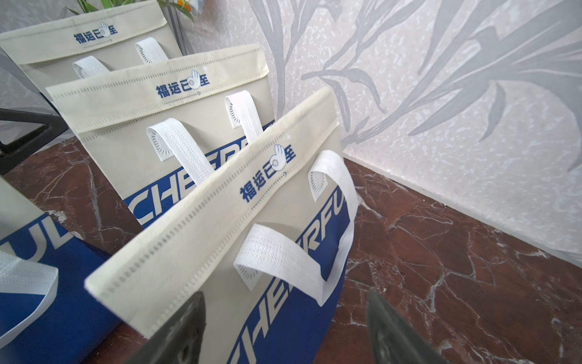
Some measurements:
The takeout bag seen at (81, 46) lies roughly 393 millimeters from the fingertips.
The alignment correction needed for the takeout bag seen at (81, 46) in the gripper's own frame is 273 millimeters left and 119 millimeters up.
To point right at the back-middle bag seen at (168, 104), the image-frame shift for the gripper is up.
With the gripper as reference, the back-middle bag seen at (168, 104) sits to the left.
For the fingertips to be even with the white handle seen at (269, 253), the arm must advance 35 millimeters.
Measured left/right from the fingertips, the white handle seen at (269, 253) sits 10 millimeters left.
